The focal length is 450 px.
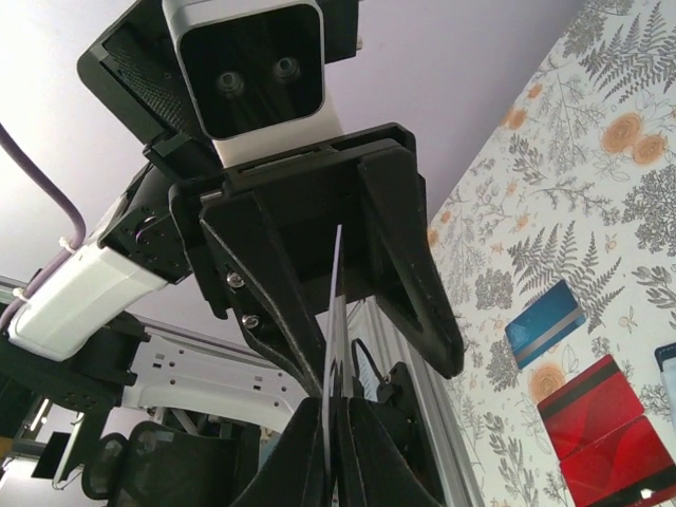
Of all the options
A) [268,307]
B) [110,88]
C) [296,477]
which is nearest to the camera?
[296,477]

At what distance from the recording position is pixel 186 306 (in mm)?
809

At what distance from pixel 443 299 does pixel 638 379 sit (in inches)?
11.86

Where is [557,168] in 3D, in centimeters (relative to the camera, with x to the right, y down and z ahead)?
(24.1, -9.3, 50.0)

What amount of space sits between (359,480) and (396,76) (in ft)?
2.067

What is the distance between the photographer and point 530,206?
0.519 m

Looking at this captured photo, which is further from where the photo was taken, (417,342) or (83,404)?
(83,404)

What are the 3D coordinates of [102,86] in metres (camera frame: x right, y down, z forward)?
(-0.113, -0.081, 0.216)

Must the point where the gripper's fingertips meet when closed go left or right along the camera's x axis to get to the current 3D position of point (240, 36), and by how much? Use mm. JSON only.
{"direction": "left", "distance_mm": 29}

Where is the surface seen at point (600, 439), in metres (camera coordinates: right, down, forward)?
(0.206, 0.146, 0.354)

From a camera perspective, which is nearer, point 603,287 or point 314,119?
point 314,119

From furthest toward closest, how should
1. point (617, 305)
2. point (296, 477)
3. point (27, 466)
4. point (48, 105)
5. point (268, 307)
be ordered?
point (27, 466)
point (48, 105)
point (617, 305)
point (268, 307)
point (296, 477)

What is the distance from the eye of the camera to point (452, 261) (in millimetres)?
625

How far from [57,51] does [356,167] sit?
1.869 ft

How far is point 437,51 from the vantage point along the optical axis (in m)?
0.608

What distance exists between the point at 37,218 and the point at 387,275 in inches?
27.72

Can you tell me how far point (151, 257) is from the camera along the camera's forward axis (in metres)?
0.289

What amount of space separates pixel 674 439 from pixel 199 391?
1.307 ft

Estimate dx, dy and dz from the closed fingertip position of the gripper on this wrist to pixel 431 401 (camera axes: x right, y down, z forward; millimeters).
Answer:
(114, 148, 463)

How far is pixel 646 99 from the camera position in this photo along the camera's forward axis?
0.424m

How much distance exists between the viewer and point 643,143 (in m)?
0.411

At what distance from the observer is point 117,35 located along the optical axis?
0.630 feet

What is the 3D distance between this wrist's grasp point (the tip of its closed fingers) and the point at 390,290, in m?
0.087

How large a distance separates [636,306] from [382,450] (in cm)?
38.0

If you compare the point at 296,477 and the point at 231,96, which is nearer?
the point at 296,477

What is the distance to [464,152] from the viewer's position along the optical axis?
0.696m

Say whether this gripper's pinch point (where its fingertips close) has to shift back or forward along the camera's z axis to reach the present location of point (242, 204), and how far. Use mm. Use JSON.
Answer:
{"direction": "forward", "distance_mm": 58}
